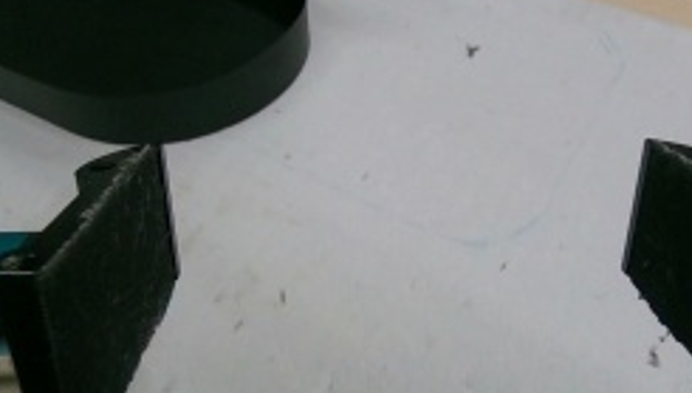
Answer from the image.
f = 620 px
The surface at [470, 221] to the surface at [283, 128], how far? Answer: approx. 4.0 inches
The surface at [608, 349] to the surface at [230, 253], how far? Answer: approx. 5.8 inches
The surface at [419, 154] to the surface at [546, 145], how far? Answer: approx. 2.3 inches
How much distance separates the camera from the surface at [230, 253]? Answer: approx. 9.7 inches
